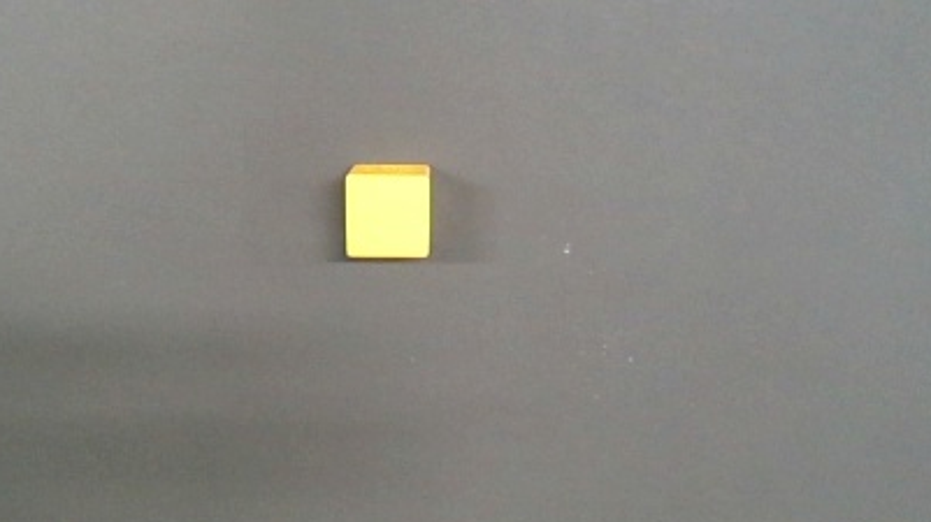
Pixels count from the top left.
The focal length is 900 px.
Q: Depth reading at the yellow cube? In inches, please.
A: 21.1in.
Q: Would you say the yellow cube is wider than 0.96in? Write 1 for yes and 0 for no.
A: 1
